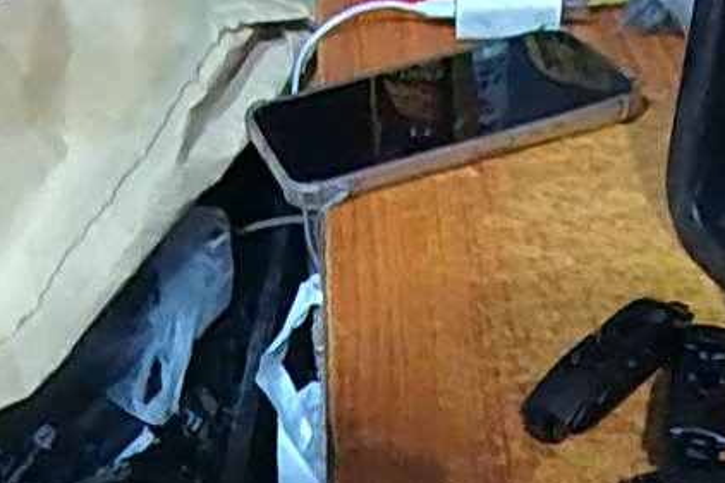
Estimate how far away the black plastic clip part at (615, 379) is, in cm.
33.5
